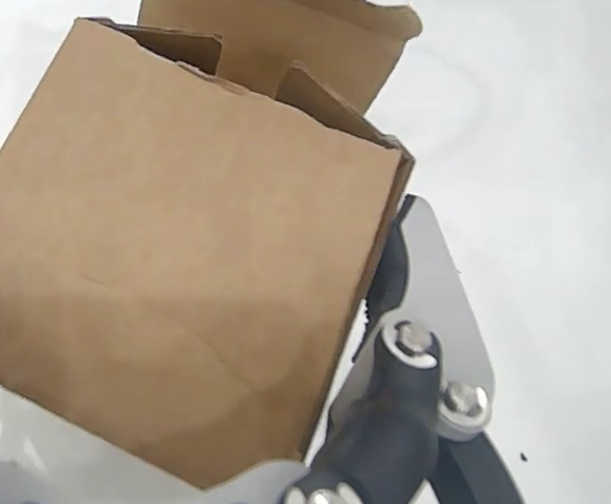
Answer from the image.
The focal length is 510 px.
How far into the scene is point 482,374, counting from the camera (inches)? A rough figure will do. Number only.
4

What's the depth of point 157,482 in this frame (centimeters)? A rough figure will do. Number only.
17

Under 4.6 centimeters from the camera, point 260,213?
no

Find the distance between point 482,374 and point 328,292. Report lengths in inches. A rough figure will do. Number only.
1

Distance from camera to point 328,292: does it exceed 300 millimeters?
no

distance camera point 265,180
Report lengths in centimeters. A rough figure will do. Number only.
11

